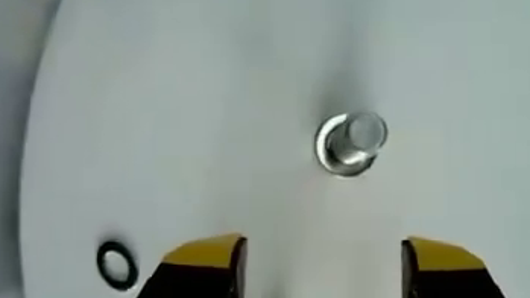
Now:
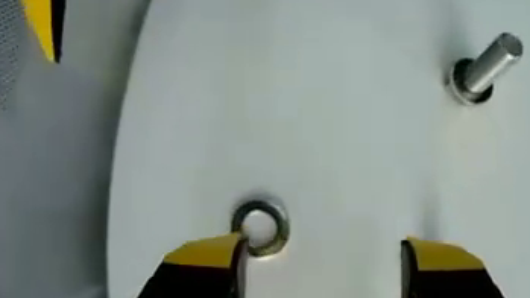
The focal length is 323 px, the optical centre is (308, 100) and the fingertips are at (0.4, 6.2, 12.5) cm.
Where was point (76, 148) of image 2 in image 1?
out of view
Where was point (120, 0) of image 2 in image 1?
[25, 23]
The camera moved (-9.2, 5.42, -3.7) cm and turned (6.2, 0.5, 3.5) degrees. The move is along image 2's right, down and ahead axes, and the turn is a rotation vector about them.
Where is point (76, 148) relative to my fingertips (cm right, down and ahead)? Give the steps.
Same point in image 1: out of view, so can't triangulate
Depth by eye ~ 19.3 cm
Right of the camera ~ -17.3 cm
Down from the camera ~ 3.5 cm
From the fingertips = (right, down, depth) - fingertips = (-17.3, 3.5, 19.3) - (0.4, 6.2, 12.5) = (-17.7, -2.7, 6.8) cm
Between the fingers? no
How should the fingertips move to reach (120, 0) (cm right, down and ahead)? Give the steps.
Same point in image 1: (25, 23)
Lens distortion: too large to triangulate
Depth by eye ~ 23.4 cm
Right of the camera ~ -16.2 cm
Down from the camera ~ -8.6 cm
From the fingertips = (right, down, depth) - fingertips = (-16.2, -8.6, 23.4) - (0.4, 6.2, 12.5) = (-16.6, -14.8, 10.9) cm
Between the fingers? no
